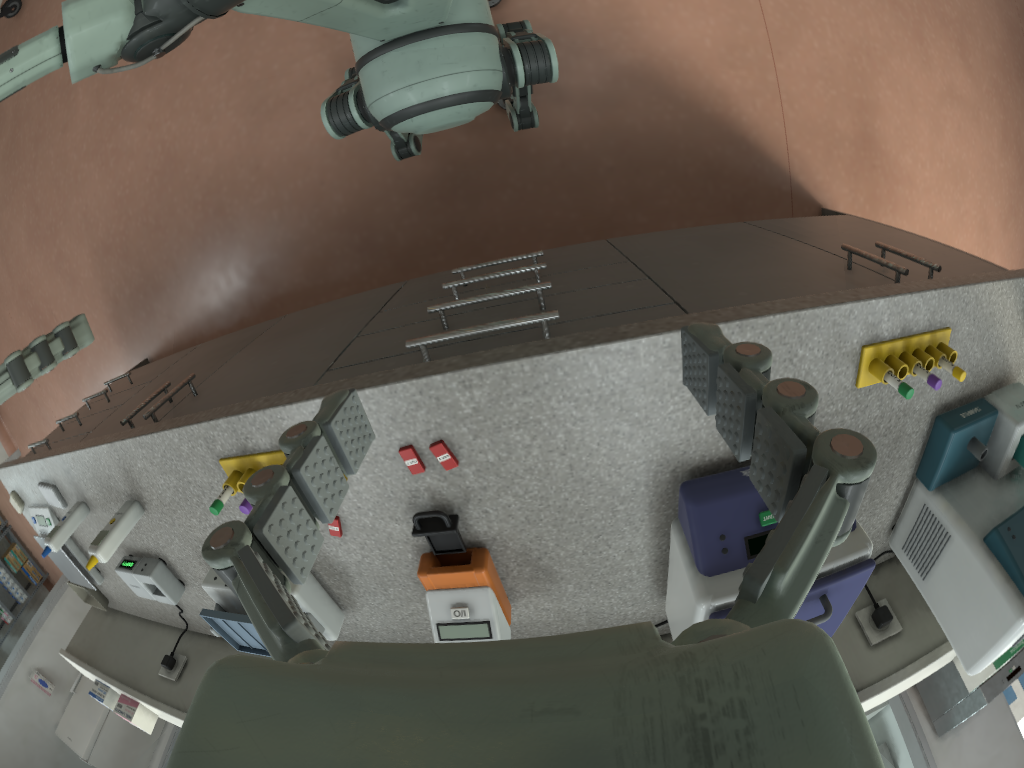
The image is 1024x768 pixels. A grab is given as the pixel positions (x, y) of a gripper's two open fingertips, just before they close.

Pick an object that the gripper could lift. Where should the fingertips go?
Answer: [[429, 459], [459, 447]]

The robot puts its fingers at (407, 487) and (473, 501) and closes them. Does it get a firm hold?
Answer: No

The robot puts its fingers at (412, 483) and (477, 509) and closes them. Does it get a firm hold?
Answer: No

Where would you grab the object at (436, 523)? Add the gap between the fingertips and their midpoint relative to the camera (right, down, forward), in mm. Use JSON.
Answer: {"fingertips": [[405, 506], [469, 519]], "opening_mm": 83, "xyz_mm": [-94, 164, 527]}

